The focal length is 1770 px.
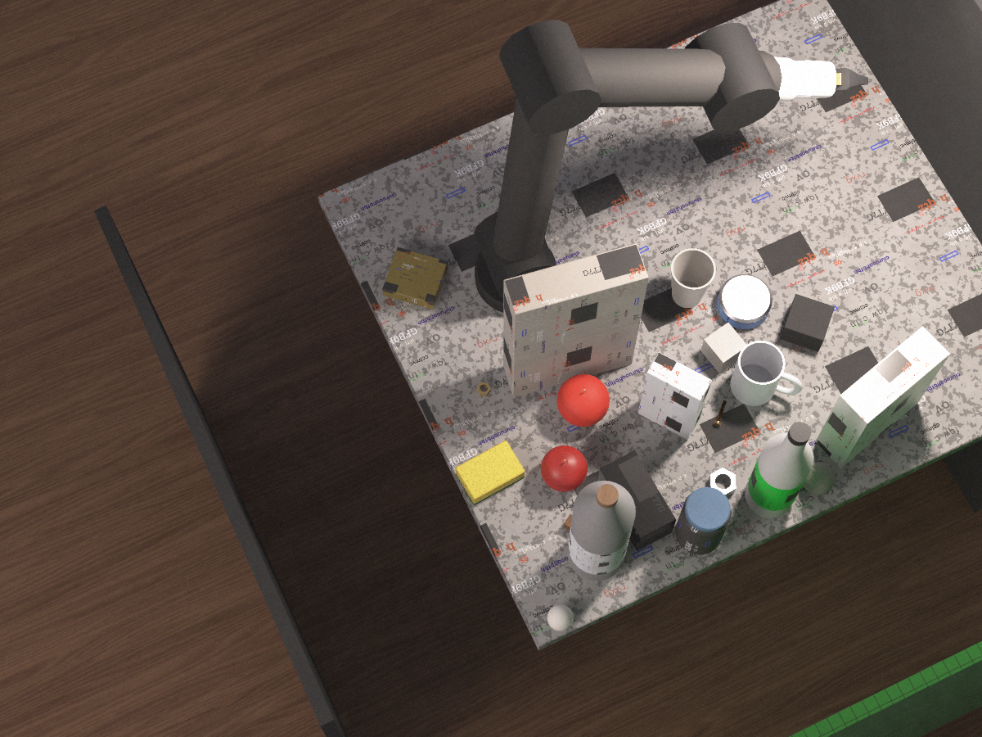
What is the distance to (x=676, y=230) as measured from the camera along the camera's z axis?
2.899 metres

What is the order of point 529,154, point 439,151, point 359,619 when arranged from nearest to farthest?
point 529,154, point 439,151, point 359,619

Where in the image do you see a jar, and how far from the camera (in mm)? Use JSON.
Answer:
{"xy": [703, 521], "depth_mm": 2583}

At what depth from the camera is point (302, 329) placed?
139.63 inches

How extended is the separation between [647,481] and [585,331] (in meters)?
0.251

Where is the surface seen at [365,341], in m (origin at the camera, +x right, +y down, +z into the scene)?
(-0.251, -0.055, 3.537)

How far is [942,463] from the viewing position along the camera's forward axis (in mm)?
3440

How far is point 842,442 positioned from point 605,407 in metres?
0.364

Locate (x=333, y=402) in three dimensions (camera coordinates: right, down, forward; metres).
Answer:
(-0.311, 0.067, 3.491)

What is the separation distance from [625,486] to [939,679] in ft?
2.173

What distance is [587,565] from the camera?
8.580ft

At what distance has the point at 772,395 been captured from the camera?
2.782 m

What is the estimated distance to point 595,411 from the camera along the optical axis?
8.928 ft

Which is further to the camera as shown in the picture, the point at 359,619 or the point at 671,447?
the point at 359,619

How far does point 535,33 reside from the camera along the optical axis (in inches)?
89.30

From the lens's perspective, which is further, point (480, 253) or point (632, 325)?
point (480, 253)

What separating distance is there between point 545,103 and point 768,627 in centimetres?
143.6

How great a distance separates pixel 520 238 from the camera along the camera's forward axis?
2649 mm
